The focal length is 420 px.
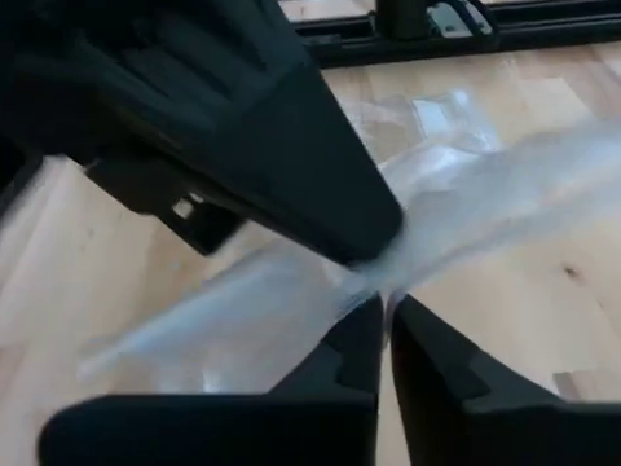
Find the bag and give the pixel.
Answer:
(382, 273)

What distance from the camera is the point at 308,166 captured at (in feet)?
0.268

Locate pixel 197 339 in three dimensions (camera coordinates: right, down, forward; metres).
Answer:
(-0.062, 0.059, 0.238)

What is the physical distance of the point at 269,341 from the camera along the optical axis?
23.0 cm

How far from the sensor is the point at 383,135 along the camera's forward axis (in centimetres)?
33.9

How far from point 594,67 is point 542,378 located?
329 millimetres

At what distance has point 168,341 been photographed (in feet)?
0.786

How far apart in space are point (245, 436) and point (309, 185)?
53 millimetres

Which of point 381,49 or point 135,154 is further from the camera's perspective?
point 381,49

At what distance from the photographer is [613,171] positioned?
0.935 feet

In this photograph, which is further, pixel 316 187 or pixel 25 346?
pixel 25 346

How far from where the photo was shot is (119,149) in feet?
0.335

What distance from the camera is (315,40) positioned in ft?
1.350

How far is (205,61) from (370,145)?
0.843 ft

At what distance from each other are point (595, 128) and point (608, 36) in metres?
0.162

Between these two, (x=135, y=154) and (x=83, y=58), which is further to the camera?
(x=135, y=154)

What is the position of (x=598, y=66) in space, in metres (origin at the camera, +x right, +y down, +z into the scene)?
(0.275, -0.159, 0.375)

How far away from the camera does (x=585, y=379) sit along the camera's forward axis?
0.197 m
